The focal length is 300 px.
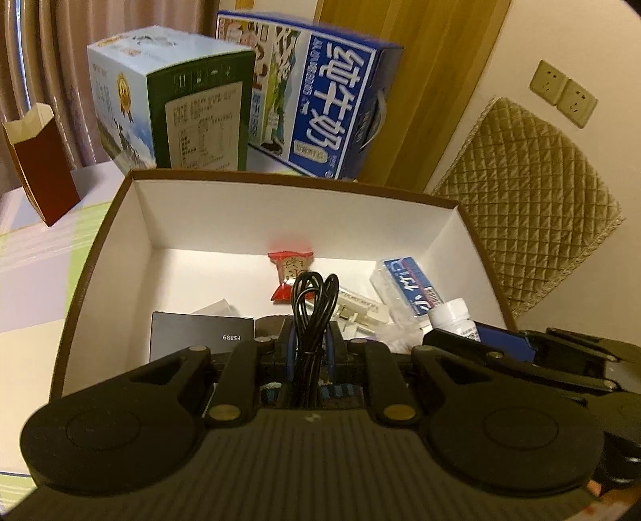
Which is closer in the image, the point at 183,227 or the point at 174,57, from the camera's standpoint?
the point at 174,57

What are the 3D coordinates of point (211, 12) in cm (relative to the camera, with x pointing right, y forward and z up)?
(-39.4, 82.3, 94.0)

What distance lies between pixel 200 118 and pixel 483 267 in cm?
31.6

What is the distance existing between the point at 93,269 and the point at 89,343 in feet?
0.18

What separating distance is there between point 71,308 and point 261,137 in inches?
15.15

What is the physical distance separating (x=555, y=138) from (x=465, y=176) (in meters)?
0.27

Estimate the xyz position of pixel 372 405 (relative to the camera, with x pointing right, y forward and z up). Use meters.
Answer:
(0.014, 0.063, -0.036)

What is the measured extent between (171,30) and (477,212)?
29.74 inches

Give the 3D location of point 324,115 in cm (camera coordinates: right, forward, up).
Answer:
(1.6, 36.1, 18.2)

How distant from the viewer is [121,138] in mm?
304

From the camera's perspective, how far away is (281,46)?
1.072 feet

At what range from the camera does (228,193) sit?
0.27 metres

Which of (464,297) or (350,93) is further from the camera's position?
(350,93)

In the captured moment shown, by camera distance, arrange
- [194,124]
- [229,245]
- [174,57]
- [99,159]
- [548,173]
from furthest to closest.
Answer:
[99,159] > [548,173] > [229,245] > [194,124] > [174,57]

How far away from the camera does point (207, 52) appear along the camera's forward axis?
23.0 cm

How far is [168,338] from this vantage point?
0.629 ft

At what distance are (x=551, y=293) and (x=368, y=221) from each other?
2.090 ft

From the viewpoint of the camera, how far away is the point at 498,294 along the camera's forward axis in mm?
233

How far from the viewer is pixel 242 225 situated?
301 mm

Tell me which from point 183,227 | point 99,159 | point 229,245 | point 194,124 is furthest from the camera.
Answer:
point 99,159

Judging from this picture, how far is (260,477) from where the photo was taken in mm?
41

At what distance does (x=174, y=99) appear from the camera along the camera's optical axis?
8.98 inches

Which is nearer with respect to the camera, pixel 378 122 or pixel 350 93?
pixel 350 93
